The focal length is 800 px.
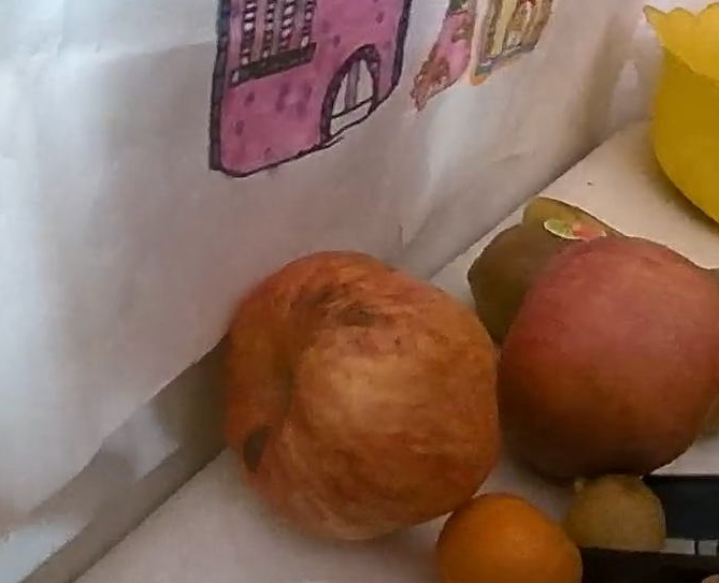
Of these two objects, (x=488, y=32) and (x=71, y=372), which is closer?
(x=71, y=372)

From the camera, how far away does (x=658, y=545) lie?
177 mm

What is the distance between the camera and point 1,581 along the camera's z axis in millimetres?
141

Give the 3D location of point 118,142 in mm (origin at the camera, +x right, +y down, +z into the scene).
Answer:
(-40, -25, 126)

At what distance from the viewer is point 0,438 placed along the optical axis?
11.2 cm

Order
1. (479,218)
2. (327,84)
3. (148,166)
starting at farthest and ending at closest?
(479,218)
(327,84)
(148,166)

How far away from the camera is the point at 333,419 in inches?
6.12

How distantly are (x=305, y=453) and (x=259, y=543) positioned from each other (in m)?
0.033

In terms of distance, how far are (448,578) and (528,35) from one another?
0.718 feet

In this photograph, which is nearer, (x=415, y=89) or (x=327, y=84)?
(x=327, y=84)

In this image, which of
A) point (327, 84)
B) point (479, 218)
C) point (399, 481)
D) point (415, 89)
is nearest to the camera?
point (399, 481)

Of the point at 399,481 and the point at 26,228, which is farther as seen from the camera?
the point at 399,481

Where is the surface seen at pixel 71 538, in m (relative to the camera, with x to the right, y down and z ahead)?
(-0.064, 0.051, 0.160)

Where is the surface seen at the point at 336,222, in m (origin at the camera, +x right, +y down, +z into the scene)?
(-0.006, -0.018, 0.204)

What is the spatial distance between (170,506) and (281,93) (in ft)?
0.317

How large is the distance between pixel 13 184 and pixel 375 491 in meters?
0.092

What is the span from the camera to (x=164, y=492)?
7.26 inches

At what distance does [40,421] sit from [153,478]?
6.6 centimetres

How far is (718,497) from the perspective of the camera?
181mm

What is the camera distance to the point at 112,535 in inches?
6.67

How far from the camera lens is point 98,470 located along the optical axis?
0.527 feet

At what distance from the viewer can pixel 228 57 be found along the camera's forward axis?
0.473ft

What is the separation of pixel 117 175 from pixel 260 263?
5.4cm
